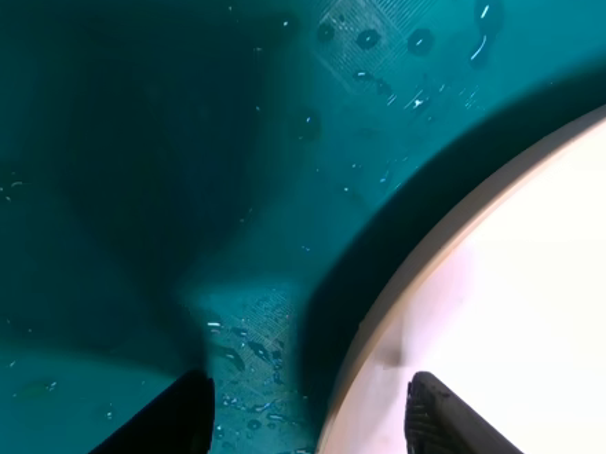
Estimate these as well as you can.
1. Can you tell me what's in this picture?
A close-up shows part of a round white object, likely a plate, on a wet teal surface dotted with water droplets, with two dark gripper fingertips at the bottom edge.
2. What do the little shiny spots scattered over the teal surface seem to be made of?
They look like drops of water or another clear liquid.
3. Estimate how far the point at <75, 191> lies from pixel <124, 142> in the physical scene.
Estimated: 1.3 cm.
